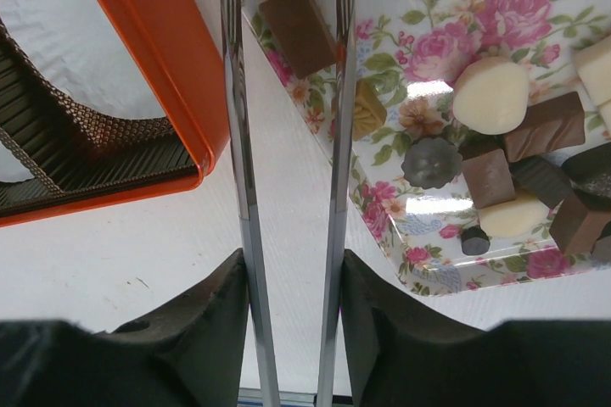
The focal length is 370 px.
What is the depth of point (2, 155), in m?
0.241
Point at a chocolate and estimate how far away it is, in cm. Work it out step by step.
Position in the image: (551, 131)
Endpoints: (535, 105), (550, 151)
Size in pixels = sqrt((550 - 535)^2 + (151 - 105)^2) = 48 px
Real size ≈ 2.3 cm
Distance = focal length * real size / size in pixels = 370 * 2.3 / 48 = 17.7 cm
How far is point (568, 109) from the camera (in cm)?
16.4
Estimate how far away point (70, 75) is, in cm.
19.5
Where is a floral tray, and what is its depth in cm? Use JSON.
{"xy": [423, 37], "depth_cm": 16.3}
